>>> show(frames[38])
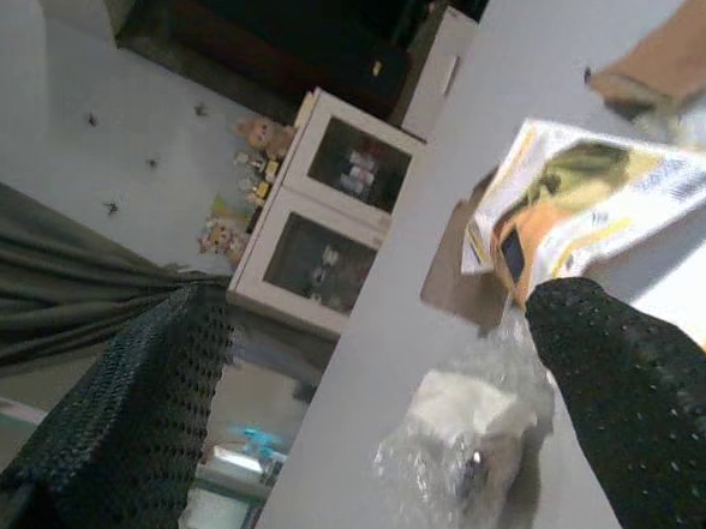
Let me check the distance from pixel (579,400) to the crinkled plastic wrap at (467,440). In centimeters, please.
around 19.5 centimetres
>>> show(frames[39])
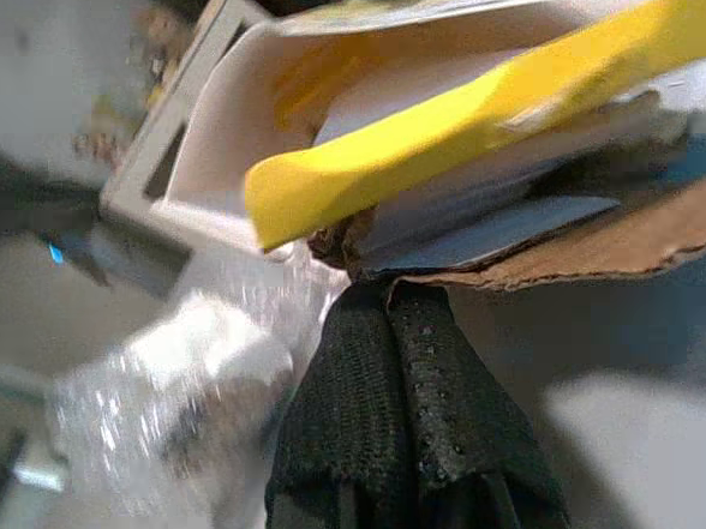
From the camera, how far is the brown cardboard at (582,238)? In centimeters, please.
around 9.2 centimetres
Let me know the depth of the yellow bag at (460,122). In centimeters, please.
around 7.6 centimetres
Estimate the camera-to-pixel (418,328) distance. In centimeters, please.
around 7.3 centimetres
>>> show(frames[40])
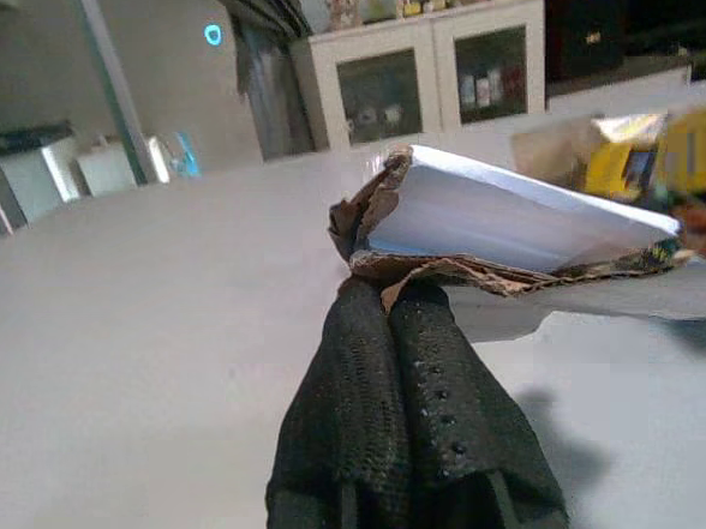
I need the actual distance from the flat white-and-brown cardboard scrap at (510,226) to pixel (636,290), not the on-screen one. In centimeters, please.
around 3.0 centimetres
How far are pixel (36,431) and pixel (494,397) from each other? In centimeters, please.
around 24.9 centimetres
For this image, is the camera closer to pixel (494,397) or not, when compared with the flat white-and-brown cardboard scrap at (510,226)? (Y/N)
Y
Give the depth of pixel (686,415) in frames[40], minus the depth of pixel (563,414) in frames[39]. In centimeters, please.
8.1 centimetres
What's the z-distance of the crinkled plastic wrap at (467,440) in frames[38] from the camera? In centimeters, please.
around 26.4 centimetres
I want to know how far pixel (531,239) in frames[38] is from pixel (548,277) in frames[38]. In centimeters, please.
around 2.9 centimetres
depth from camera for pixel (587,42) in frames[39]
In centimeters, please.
around 7.4 centimetres
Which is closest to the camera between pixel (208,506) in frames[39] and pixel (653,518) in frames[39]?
pixel (653,518) in frames[39]
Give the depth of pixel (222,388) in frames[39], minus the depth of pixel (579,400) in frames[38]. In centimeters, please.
11.3 centimetres
